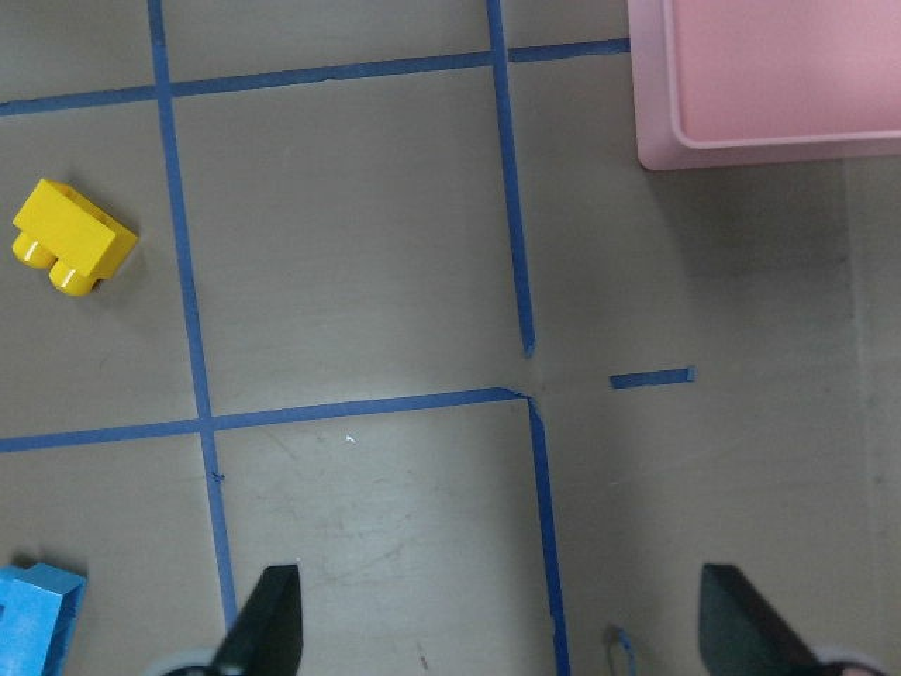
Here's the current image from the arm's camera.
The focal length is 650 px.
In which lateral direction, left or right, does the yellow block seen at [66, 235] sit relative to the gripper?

Left.

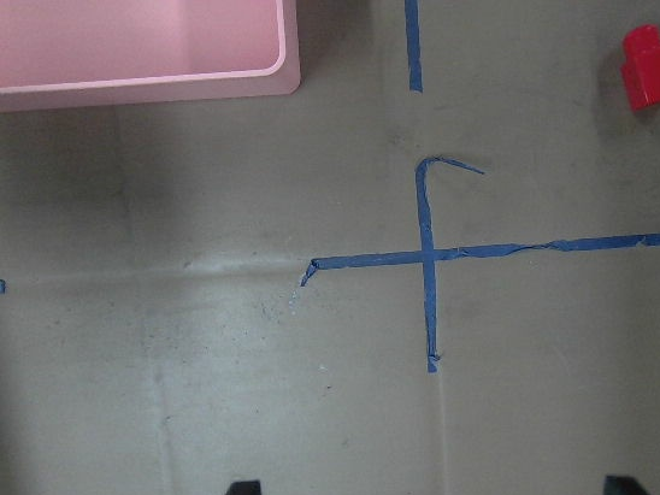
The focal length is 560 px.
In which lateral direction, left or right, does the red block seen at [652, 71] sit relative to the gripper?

Right.

